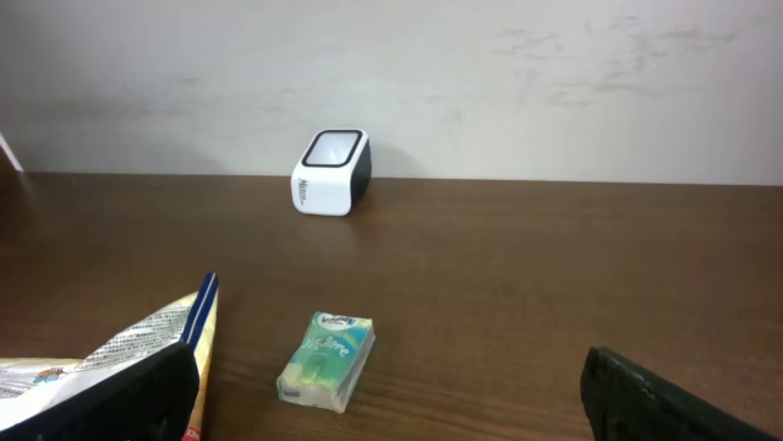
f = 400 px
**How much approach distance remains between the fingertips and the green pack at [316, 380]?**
Close to 13.2 centimetres.

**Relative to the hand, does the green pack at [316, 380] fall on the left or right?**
My answer: left.

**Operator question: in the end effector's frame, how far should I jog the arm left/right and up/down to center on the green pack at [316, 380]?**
You'd move 5.1 centimetres to the left and 14.6 centimetres down.

